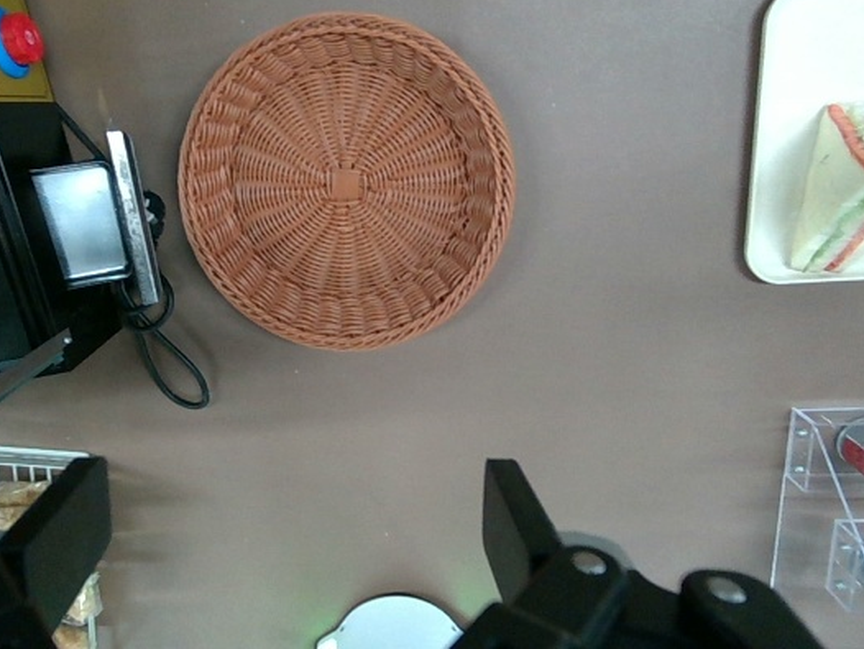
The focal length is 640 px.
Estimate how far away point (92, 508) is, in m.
0.14
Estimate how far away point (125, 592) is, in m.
0.74
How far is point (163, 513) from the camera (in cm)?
71.2
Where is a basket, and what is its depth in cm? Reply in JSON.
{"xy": [345, 181], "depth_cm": 58.7}
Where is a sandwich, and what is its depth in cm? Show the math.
Pixel: (830, 189)
Opposite edges: (829, 105), (829, 273)
Size in pixels = 273 − 105 = 168 px
Real size ≈ 15.1 cm
Distance from the camera = focal length × real size ÷ size in pixels = 640 × 15.1 ÷ 168 = 57.5 cm
